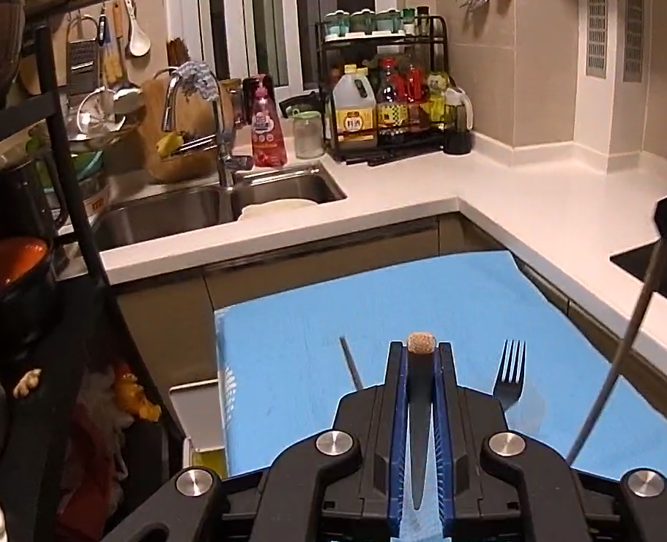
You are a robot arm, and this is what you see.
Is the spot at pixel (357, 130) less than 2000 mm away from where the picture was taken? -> yes
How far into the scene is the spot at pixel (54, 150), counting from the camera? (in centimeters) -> The spot at pixel (54, 150) sits about 69.9 cm away.
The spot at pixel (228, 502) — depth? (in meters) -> Its depth is about 0.070 m.
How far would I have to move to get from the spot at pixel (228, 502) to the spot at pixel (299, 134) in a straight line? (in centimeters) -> The distance is about 137.6 cm.
